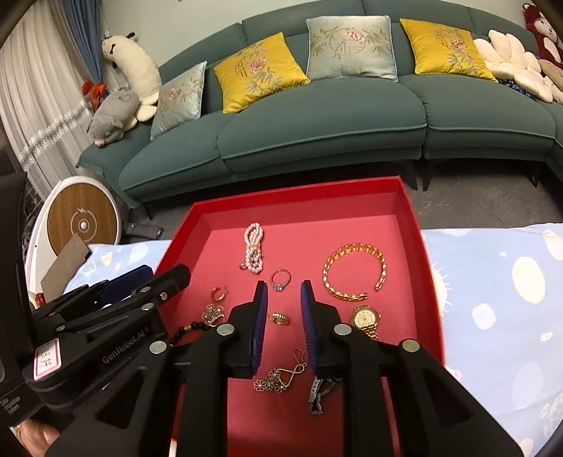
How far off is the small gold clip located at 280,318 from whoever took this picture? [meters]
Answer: Approximately 0.179 m.
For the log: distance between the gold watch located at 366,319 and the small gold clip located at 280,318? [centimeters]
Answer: Approximately 7.1 cm.
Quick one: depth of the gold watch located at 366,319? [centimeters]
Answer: Approximately 15.0 cm.
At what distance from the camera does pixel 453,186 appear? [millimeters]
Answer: Approximately 701 mm.
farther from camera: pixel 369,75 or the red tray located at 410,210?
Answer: Pixel 369,75.
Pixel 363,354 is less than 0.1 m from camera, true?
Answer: Yes.
